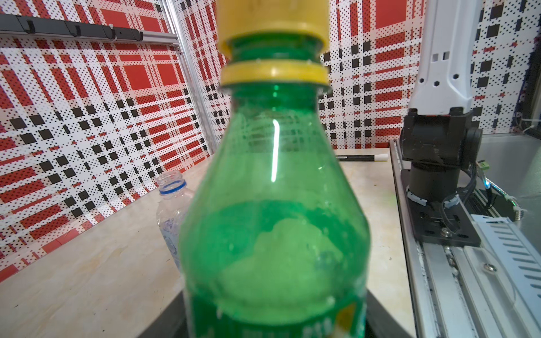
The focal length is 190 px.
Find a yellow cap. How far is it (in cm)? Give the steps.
Location: (235, 69)
Opposite edges: (221, 72), (326, 72)
Apparent span = 326 - 221 = 105 px
True span ≈ 3.5 cm
Distance = focal length × true span / apparent span = 190 × 3.5 / 105 = 6.3 cm
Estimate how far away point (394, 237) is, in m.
0.29
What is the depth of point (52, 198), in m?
0.49
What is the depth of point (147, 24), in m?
0.66
